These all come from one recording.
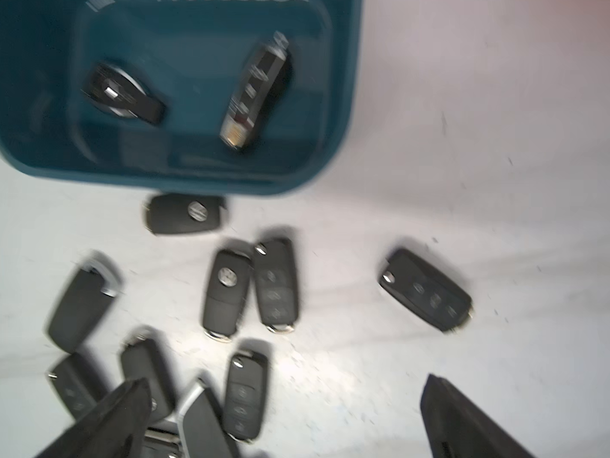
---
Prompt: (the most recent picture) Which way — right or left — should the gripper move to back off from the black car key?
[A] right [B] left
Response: [B] left

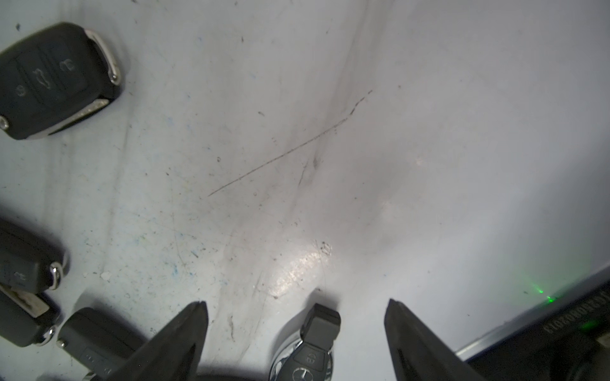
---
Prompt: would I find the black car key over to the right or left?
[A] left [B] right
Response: [A] left

